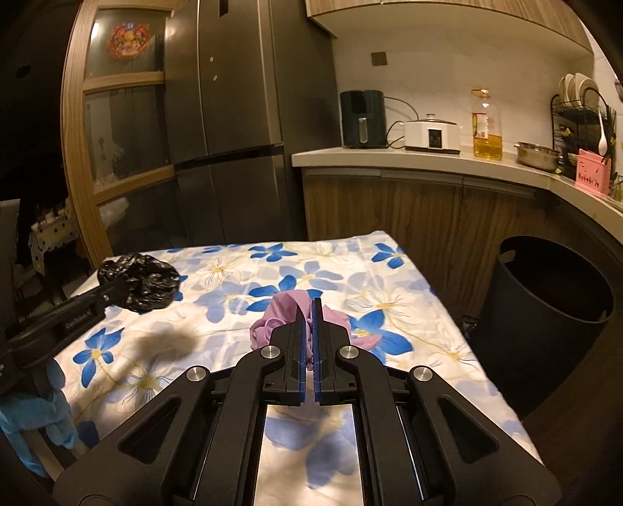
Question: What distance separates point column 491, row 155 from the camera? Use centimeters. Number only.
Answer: 76

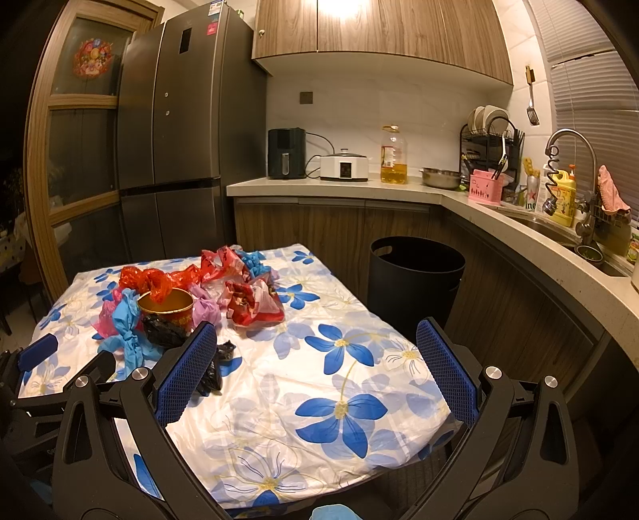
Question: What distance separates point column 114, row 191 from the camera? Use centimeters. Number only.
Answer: 104

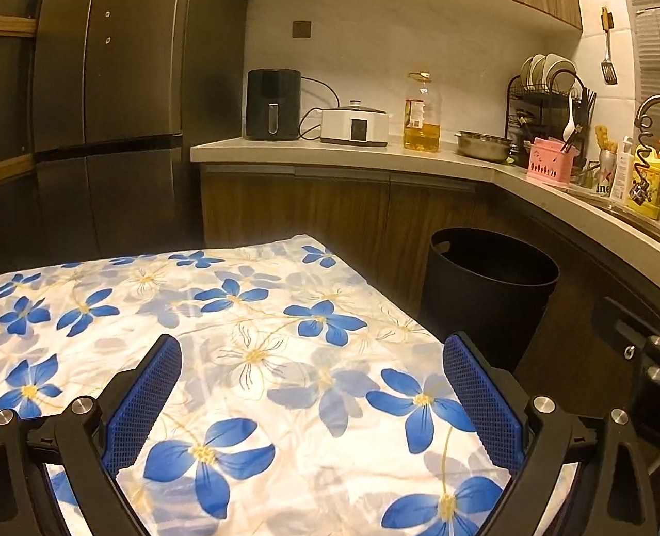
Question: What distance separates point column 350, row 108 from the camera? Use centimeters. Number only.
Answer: 108

